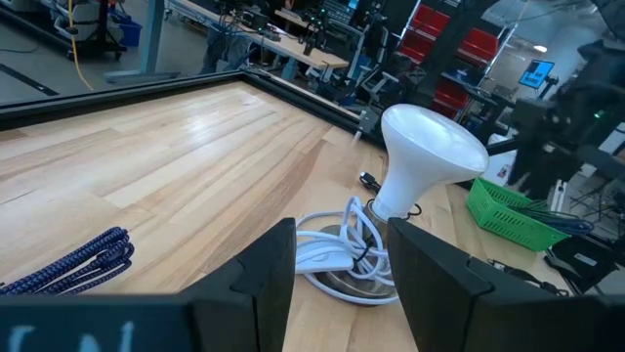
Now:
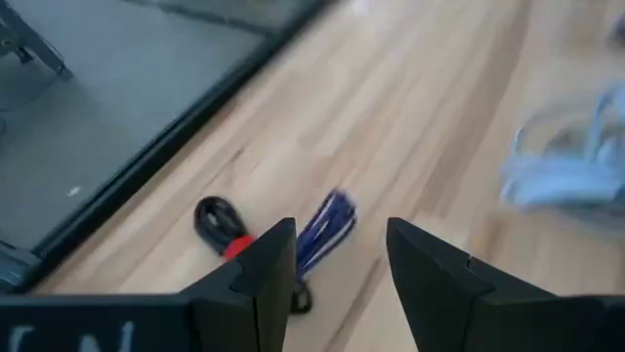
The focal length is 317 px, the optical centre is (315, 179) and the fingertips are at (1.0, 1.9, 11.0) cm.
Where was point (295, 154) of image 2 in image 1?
[82, 195]
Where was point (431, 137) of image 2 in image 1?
[230, 213]
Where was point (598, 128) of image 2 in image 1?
[346, 221]
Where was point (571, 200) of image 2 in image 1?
[326, 270]
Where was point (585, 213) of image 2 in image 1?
[335, 280]
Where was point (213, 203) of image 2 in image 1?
out of view
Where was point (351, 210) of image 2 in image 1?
[128, 251]
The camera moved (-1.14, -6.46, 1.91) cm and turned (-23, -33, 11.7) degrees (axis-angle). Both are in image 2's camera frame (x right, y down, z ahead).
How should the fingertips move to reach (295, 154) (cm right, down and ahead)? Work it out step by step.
Match in image 1: (82, 195)
Lens distortion: small
Corrected for the turn = (82, 195) rotated by (23, 33, -11.7) degrees = (288, 94)
Parallax in y = 94 − 154 = -60 px
Pixels from centre = 94 − 179 = -85 px
Depth = (focal length × move down − pixels from centre × move ahead) / parallax = (317 × (-6.46) − (-85) × 1.91) / (-60) = (-2047.82 − (-162.35)) / (-60) = -1885.47 / (-60) = 31.4 cm
Right of the camera = (x − centre x) × depth / focal length = (295 − 315) × 31.4 / 317 = -2.0 cm
Down from the camera = (y − centre y) × depth / focal length = (154 − 179) × 31.4 / 317 = -2.5 cm
From the fingertips = (right, down, depth) − fingertips = (-2.0, -2.5, 31.4) − (1.0, 1.9, 11.0) = (-3.0, -4.4, 20.4) cm
Is that point where the fingertips would close? no
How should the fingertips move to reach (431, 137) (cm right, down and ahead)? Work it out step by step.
Match in image 1: (230, 213)
Lens distortion: small
Corrected for the turn = (230, 213) rotated by (23, 33, -11.7) degrees = (415, 77)
Parallax in y = 77 − 137 = -60 px
Pixels from centre = 77 − 179 = -102 px
Depth = (focal length × move down − pixels from centre × move ahead) / parallax = (317 × (-6.46) − (-102) × 1.91) / (-60) = (-2047.82 − (-194.82)) / (-60) = -1853 / (-60) = 30.9 cm
Right of the camera = (x − centre x) × depth / focal length = (431 − 315) × 30.9 / 317 = 11.3 cm
Down from the camera = (y − centre y) × depth / focal length = (137 − 179) × 30.9 / 317 = -4.1 cm
From the fingertips = (right, down, depth) − fingertips = (11.3, -4.1, 30.9) − (1.0, 1.9, 11.0) = (10.3, -6.0, 19.9) cm
Is that point where the fingertips would close? no
